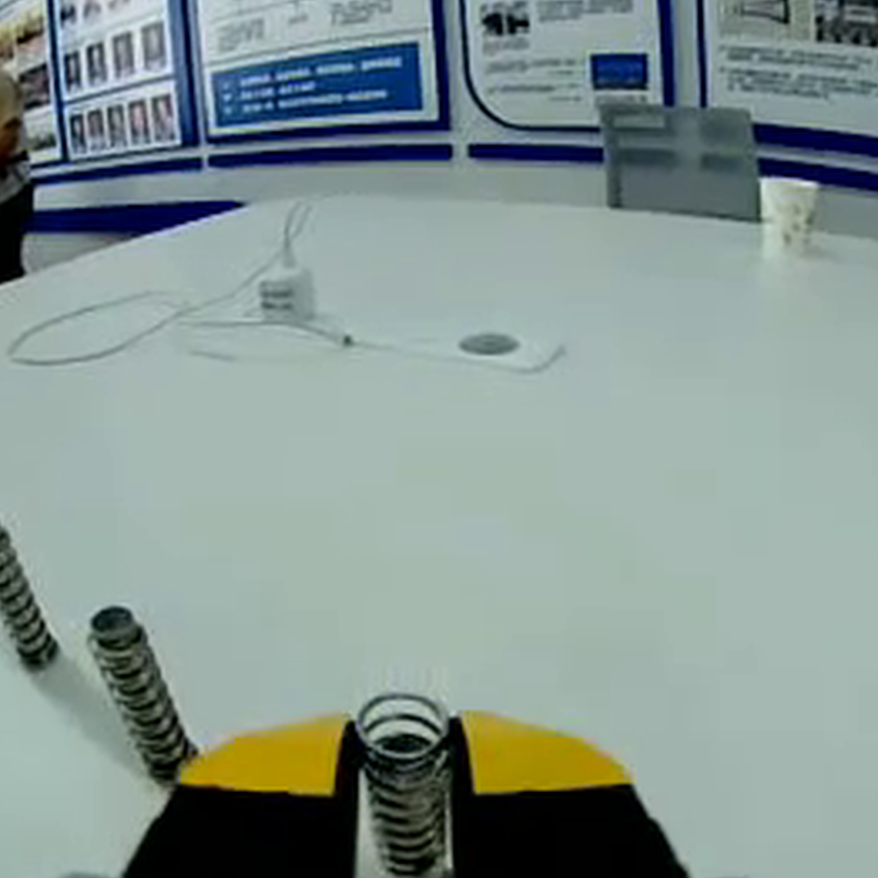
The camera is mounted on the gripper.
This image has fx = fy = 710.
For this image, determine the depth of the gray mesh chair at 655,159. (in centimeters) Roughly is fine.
~169 cm

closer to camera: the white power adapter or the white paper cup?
the white power adapter

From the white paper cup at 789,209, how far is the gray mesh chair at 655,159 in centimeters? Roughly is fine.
~111 cm

